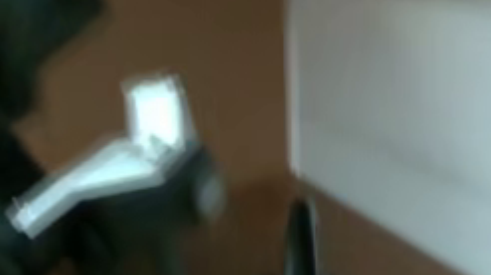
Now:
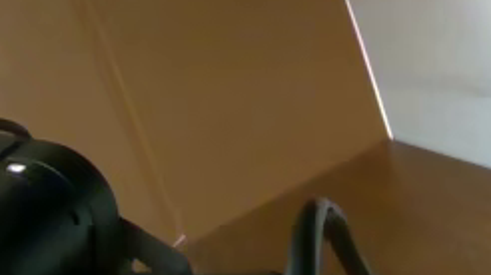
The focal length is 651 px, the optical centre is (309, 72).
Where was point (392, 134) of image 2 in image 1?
[297, 170]
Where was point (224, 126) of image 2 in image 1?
hidden
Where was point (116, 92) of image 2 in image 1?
hidden
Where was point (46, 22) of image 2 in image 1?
out of view
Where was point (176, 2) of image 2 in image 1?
out of view
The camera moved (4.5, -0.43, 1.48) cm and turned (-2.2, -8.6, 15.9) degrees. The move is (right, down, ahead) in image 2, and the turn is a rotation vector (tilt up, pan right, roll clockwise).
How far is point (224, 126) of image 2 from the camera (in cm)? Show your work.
Match in image 1: hidden, so can't triangulate
Depth ≈ 102.9 cm
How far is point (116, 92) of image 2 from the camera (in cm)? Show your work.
Match in image 1: hidden, so can't triangulate
Depth ≈ 94.5 cm
